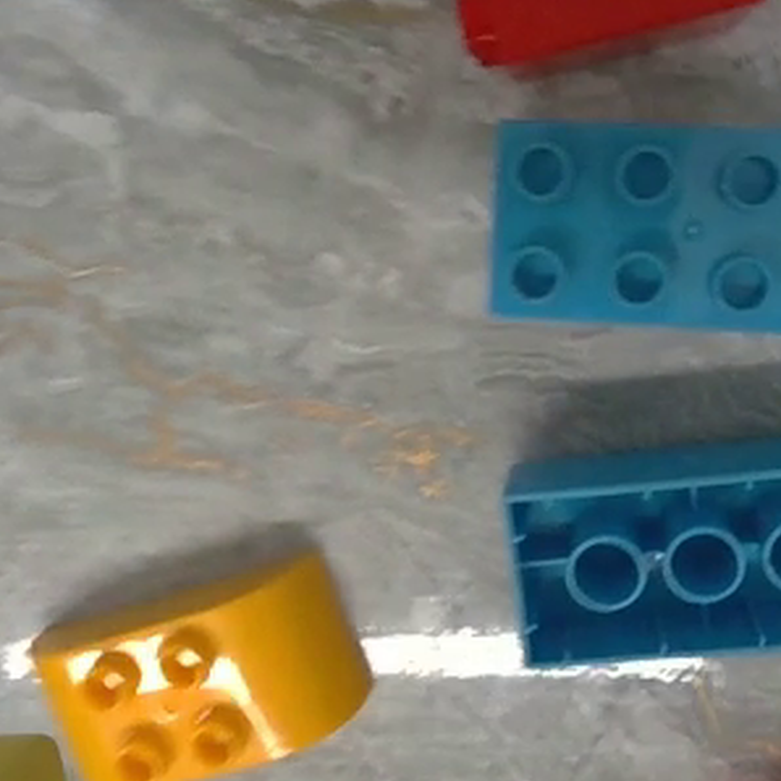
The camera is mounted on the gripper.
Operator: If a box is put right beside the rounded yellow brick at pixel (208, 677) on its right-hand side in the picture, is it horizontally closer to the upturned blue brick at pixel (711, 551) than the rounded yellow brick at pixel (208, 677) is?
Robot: Yes
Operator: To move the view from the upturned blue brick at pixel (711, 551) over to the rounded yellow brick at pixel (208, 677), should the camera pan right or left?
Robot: Left
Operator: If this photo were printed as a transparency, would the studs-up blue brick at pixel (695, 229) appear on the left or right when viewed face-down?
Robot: Left
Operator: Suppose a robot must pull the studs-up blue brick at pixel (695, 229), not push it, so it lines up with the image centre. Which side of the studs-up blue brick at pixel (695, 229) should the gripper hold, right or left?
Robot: Left
